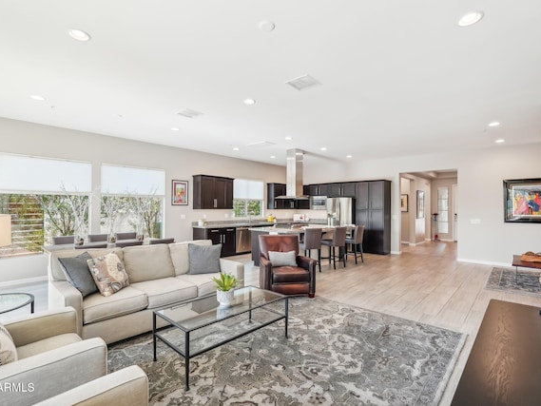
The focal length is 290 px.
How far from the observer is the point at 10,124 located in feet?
16.3

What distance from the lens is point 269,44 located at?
260 centimetres

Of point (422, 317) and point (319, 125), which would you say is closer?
point (422, 317)

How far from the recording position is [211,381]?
2.23 m

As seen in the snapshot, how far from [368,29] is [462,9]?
659mm

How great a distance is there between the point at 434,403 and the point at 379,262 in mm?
5202

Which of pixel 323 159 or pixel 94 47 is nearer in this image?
pixel 94 47

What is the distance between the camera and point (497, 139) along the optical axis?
600 centimetres

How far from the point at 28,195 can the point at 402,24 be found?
20.6ft

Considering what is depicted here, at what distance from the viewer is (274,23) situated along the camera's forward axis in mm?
2310

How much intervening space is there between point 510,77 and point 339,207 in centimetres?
578

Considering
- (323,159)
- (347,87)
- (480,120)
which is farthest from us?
(323,159)

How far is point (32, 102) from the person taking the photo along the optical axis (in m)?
4.12

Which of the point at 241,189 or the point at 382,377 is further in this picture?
the point at 241,189

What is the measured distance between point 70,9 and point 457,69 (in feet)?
11.8

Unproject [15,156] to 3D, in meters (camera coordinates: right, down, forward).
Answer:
(-4.48, -0.82, 5.04)

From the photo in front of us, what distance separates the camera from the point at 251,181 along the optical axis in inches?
362

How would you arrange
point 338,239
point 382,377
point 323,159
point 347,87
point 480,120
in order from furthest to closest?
1. point 323,159
2. point 338,239
3. point 480,120
4. point 347,87
5. point 382,377

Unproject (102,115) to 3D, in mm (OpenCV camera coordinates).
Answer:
(-2752, -1432, 4690)

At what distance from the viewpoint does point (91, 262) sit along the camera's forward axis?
3.00 metres

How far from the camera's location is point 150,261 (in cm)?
359

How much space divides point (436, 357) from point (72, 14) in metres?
4.22

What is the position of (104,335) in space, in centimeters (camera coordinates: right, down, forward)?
(-156, 124, 269)
